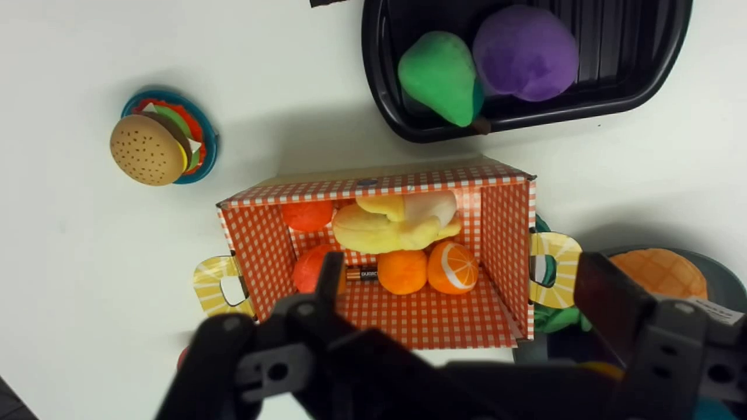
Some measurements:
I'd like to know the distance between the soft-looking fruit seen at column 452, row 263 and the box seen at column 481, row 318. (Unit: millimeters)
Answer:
Approx. 63mm
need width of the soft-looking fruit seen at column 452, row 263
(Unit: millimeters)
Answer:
Approx. 52mm
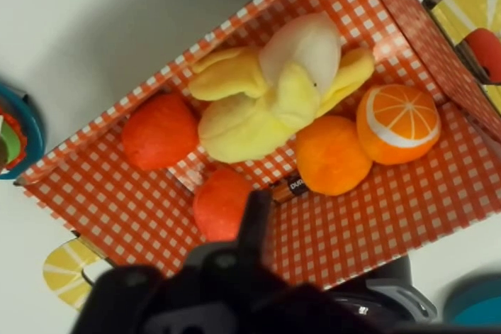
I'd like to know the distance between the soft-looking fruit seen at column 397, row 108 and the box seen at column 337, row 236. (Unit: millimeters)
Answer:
Approx. 99mm
